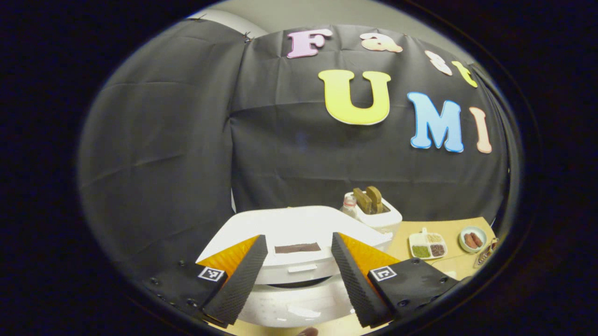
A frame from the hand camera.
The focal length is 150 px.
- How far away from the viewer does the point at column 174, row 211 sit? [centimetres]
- 41.3 centimetres
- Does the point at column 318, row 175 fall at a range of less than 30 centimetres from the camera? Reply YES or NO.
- NO
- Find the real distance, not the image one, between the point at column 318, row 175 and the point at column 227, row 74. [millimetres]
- 667 millimetres
